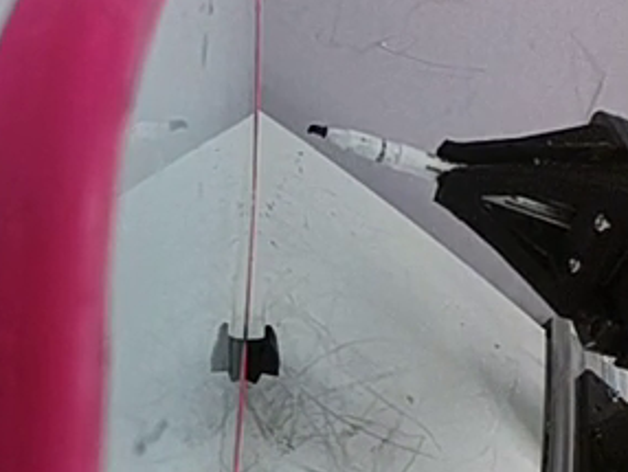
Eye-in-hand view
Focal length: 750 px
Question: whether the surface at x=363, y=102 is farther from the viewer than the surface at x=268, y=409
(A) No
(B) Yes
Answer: B

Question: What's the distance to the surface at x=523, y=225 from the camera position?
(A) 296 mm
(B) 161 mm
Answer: A

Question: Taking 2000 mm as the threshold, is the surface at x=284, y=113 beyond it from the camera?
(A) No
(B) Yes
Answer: A

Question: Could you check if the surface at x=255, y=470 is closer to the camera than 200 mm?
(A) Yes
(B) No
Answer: B

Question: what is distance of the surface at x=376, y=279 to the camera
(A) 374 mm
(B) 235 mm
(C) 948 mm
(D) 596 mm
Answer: D

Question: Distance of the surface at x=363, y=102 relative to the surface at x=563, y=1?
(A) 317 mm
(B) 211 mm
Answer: B

